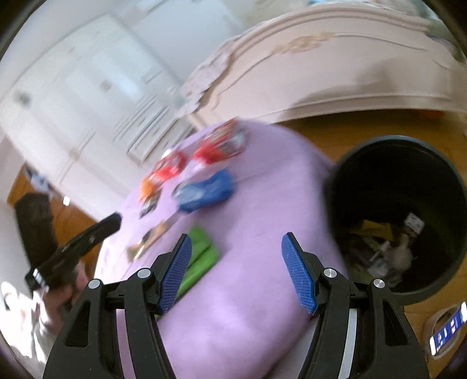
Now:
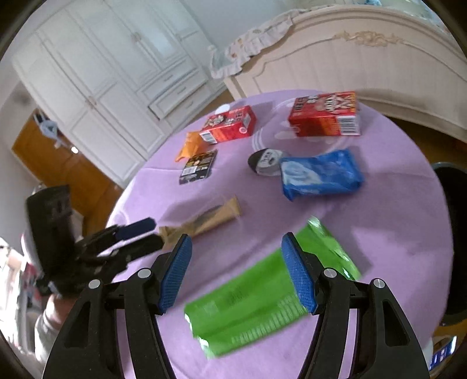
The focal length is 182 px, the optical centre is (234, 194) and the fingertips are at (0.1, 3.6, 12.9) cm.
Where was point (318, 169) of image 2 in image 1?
[205, 188]
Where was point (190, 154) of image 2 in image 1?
[146, 194]
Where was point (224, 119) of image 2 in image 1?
[162, 163]
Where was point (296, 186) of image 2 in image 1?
[184, 204]
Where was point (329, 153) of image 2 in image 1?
[215, 174]
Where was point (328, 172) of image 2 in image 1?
[212, 188]
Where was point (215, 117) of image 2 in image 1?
[160, 162]
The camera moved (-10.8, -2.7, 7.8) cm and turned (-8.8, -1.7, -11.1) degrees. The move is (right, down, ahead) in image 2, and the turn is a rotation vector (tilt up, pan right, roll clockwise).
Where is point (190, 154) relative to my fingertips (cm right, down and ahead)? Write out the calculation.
Match in image 1: (146, 194)
Lens distortion: too large to triangulate
Estimated depth: about 30.7 cm
Right of the camera: about -7.6 cm
Down from the camera: about -7.1 cm
From the fingertips = (right, down, depth) - fingertips = (-7.6, -7.1, 30.7) - (0.1, 3.6, 12.9) = (-7.7, -10.7, 17.8) cm
Would closing now pinch that exact spot? no
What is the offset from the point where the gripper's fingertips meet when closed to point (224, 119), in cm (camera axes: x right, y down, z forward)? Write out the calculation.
Match in image 1: (162, 163)
Lens distortion: too large to triangulate
Estimated depth: about 28.5 cm
Right of the camera: about -1.7 cm
Down from the camera: about -12.7 cm
From the fingertips = (right, down, depth) - fingertips = (-1.7, -12.7, 28.5) - (0.1, 3.6, 12.9) = (-1.8, -16.3, 15.6) cm
Would closing now pinch that exact spot? no
